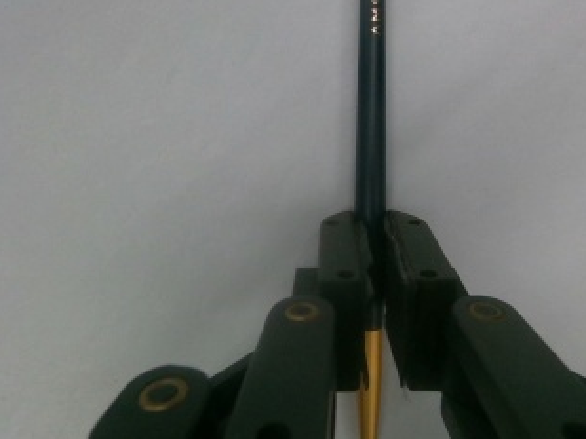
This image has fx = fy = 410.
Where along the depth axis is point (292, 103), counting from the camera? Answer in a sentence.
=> The camera depth at point (292, 103) is 4.1 in.
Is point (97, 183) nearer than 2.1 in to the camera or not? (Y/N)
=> N.
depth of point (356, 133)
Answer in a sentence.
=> The distance from the camera to point (356, 133) comes out to 4.1 in.
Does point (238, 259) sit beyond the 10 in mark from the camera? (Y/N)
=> N.
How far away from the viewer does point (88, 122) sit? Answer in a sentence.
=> Relative to the camera, point (88, 122) sits at a depth of 4.1 in.
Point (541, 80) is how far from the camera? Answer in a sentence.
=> The z-distance from the camera to point (541, 80) is 4.0 in.
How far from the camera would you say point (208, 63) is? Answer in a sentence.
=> The distance between the lens and point (208, 63) is 4.0 in.
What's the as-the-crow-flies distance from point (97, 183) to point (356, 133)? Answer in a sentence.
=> In the real scene, point (97, 183) and point (356, 133) are separated by 2.6 in, point to point.
